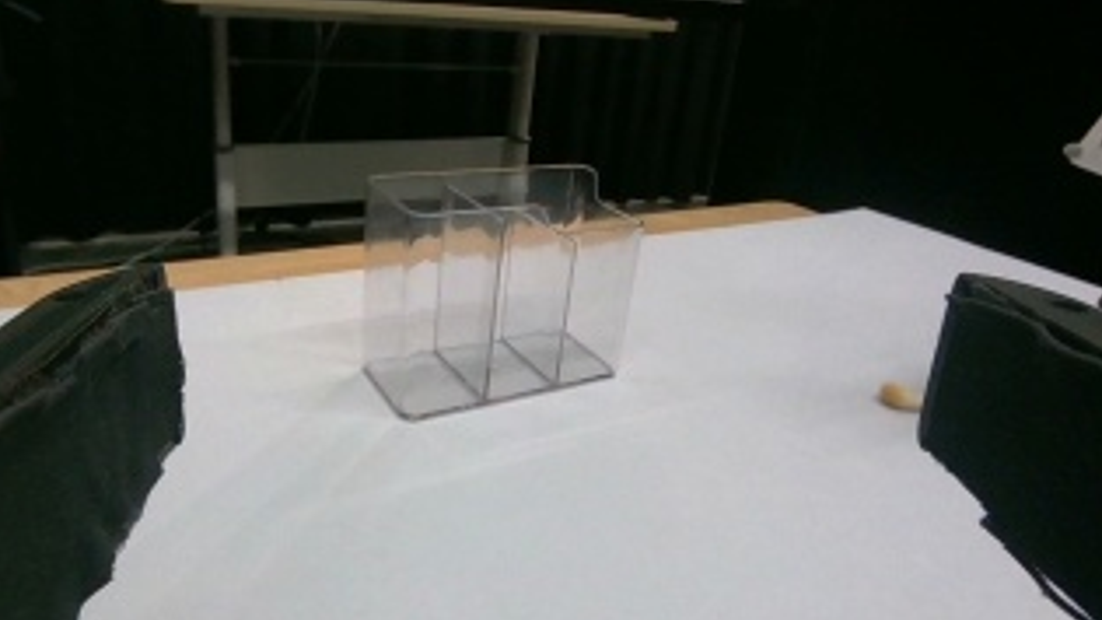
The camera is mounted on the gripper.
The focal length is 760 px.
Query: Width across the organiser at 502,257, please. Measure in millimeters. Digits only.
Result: 133
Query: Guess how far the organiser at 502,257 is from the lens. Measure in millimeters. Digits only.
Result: 341
